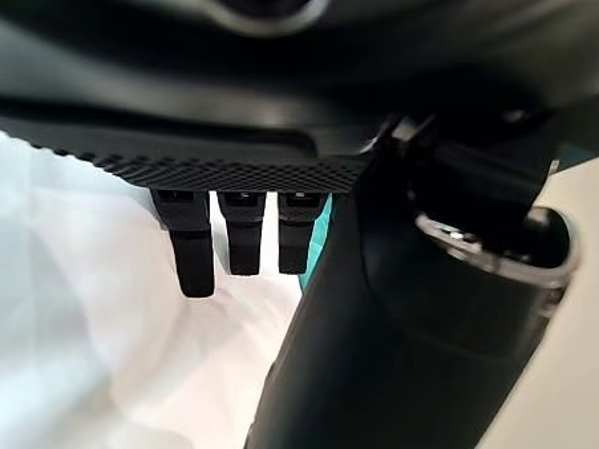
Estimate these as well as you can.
Can you tell how far the spot at pixel (551, 165) is from the camera?
Answer:
Looks like 0.067 meters.
Am I right that the spot at pixel (55, 259) is closer to the camera than the spot at pixel (453, 392), or not?
Answer:
No.
Range to the spot at pixel (372, 125)?
Answer:
Somewhere near 0.063 meters.
I need the actual distance from the spot at pixel (55, 259) to the spot at pixel (407, 405), not the on-screen one.
Answer:
Close to 0.149 meters.
